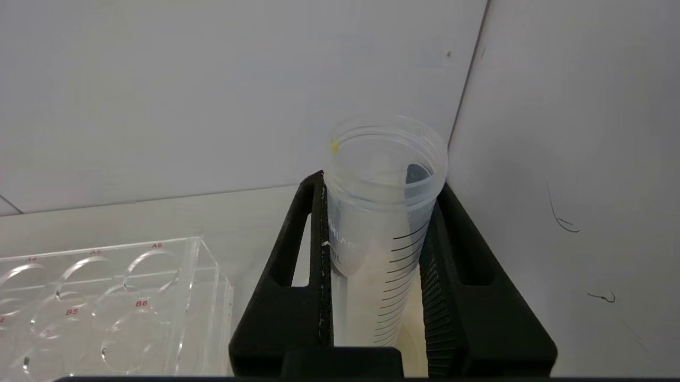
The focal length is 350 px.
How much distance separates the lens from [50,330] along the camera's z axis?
180 mm

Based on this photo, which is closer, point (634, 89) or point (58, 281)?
point (634, 89)

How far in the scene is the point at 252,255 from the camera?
286 millimetres

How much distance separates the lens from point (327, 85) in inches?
10.13

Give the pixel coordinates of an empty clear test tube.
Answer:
(383, 211)

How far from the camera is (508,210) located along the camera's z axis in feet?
0.752

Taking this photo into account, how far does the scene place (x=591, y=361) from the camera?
0.169 metres

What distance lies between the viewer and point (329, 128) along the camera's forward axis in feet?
0.944

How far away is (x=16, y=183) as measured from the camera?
29.3 cm

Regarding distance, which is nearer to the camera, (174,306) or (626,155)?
(626,155)

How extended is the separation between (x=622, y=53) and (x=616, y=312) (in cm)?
10.8

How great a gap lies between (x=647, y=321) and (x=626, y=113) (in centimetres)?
8.3

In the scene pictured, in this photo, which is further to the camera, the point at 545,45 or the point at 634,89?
the point at 545,45

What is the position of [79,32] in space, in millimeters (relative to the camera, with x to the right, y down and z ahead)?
(-160, -100, 209)

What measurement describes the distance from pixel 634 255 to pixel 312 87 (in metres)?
0.212

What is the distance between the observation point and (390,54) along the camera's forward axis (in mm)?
244

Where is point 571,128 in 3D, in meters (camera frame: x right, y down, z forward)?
(0.109, -0.032, 0.164)

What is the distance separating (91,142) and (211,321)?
17.2cm
